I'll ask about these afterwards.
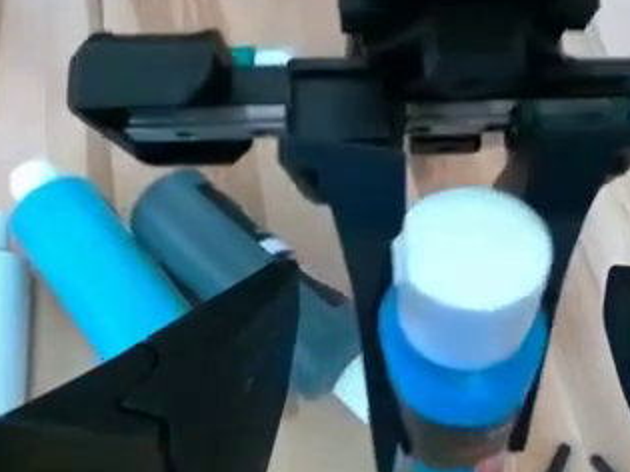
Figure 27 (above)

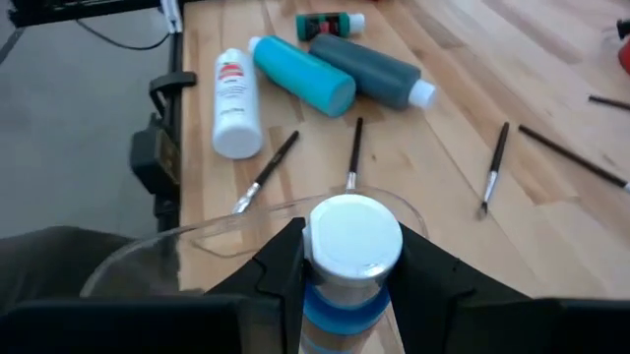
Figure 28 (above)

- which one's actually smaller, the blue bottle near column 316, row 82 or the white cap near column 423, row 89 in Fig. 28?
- the white cap
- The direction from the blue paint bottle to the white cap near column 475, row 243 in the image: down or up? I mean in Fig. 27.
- up
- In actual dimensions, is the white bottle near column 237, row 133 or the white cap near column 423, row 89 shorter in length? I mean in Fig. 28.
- the white cap
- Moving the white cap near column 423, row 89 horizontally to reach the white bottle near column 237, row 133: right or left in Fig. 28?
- left
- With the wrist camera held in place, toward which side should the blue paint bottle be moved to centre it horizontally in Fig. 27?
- left
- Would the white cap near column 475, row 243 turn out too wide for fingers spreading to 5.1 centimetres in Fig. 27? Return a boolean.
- false
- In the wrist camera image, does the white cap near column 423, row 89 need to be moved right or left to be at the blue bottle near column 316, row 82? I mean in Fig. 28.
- left
